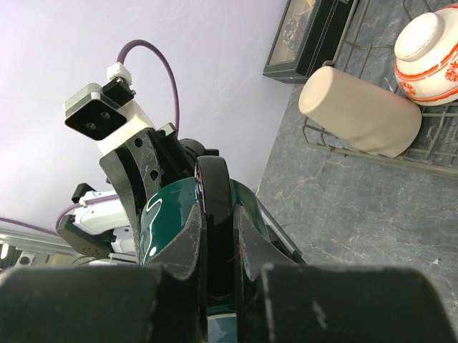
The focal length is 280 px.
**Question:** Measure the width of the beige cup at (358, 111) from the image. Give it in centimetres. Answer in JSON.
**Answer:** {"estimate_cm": 7.3}

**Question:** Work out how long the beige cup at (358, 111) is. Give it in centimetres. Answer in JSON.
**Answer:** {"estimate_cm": 14.6}

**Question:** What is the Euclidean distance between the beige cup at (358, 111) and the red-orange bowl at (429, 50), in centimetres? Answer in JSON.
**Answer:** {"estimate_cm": 9.0}

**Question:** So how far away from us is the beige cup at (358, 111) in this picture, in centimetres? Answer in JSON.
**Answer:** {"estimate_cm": 31.6}

